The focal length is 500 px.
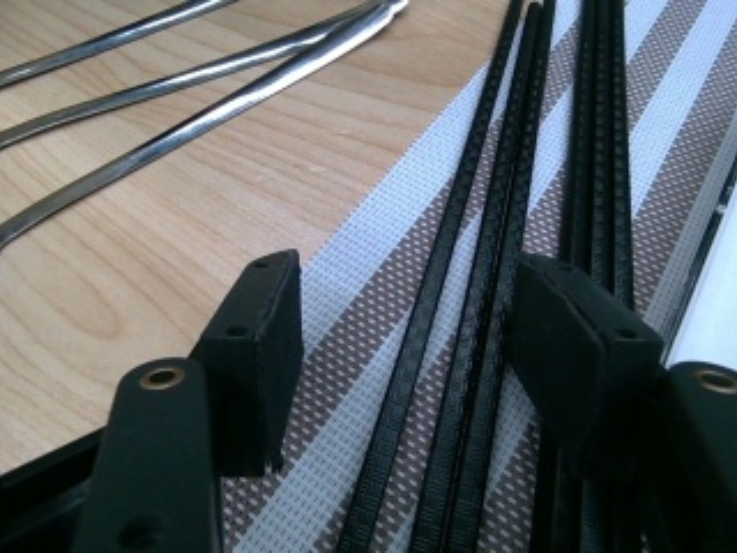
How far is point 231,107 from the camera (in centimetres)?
14.6

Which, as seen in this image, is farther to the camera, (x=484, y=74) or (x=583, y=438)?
(x=484, y=74)

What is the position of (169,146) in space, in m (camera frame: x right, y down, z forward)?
(-0.055, -0.036, 0.138)

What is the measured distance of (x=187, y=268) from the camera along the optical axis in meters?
0.12

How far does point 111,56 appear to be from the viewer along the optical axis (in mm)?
157

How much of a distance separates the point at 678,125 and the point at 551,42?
0.05 m

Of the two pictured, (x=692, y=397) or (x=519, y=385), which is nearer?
(x=692, y=397)

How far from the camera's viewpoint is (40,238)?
0.12 m

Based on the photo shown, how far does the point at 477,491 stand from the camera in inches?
3.65

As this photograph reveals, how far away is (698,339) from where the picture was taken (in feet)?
0.36

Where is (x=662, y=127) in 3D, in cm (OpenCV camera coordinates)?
(8.6, -4.3, 14.5)

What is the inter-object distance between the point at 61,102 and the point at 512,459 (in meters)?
0.15

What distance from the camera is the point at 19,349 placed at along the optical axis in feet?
0.36

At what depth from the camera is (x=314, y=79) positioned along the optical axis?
0.503 feet

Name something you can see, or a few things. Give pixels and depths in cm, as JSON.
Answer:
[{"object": "chopsticks", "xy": [487, 277], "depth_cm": 11.8}]

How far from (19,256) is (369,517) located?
102 millimetres

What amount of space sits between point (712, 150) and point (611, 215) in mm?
45

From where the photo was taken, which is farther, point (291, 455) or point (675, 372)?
point (291, 455)
